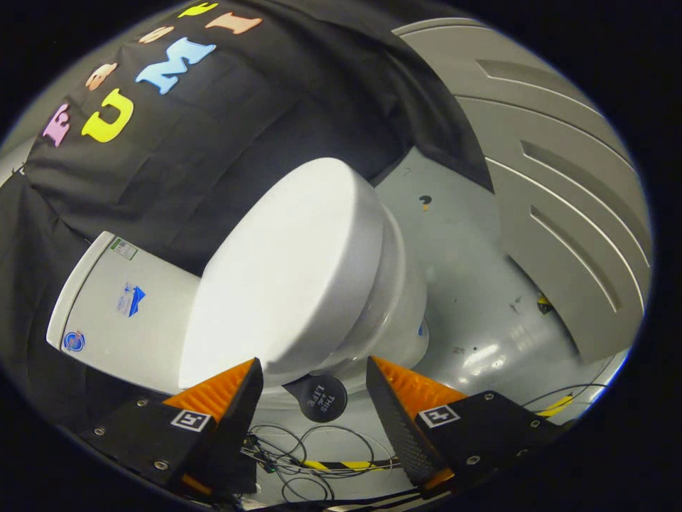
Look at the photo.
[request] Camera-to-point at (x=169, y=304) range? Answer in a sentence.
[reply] The distance from the camera to the point at (x=169, y=304) comes out to 379 mm.
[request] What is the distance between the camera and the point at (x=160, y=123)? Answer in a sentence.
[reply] In this image, the depth of the point at (x=160, y=123) is roughly 617 mm.
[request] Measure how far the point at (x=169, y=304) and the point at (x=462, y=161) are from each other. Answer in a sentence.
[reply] Measured in 3D, the distance from the point at (x=169, y=304) to the point at (x=462, y=161) is 987 mm.
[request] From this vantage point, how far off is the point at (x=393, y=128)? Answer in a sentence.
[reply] The z-distance from the camera to the point at (x=393, y=128) is 939 mm.
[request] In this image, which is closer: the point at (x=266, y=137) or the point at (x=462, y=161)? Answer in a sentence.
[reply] Looking at the point at (x=266, y=137) and the point at (x=462, y=161), the camera sits closer to the point at (x=462, y=161).
